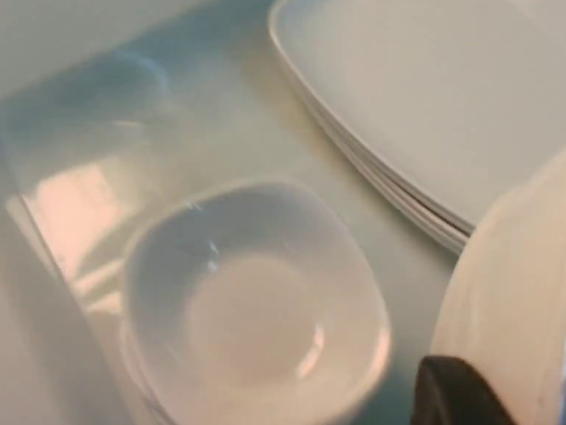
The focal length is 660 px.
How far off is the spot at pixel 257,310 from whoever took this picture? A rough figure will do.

34 centimetres

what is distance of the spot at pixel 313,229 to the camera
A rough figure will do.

34 centimetres

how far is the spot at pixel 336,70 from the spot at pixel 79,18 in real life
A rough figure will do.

18 centimetres

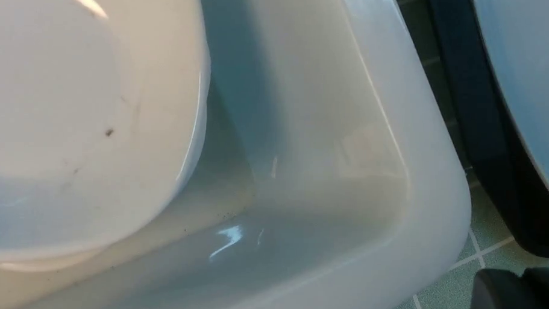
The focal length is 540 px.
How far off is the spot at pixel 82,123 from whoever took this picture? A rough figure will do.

21 centimetres

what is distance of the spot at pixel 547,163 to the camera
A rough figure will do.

33 centimetres

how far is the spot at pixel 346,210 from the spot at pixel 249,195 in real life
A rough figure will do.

11 centimetres

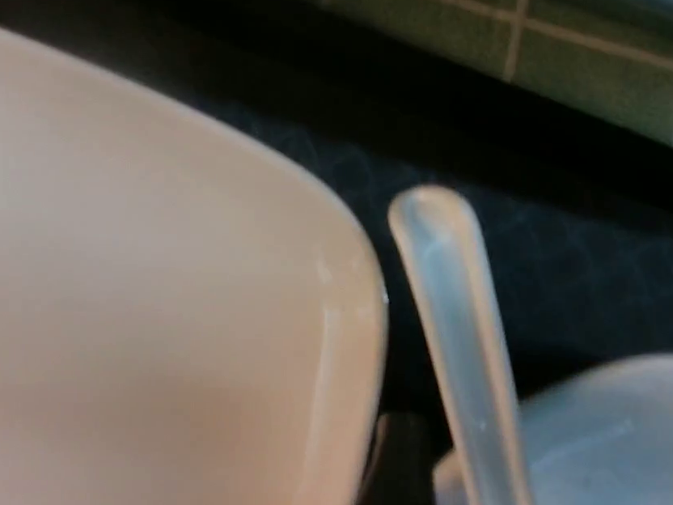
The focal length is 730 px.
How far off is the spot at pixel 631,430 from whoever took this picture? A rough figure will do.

17 centimetres

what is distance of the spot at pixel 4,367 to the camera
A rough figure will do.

17 centimetres

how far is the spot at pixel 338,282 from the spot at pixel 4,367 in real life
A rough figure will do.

8 centimetres

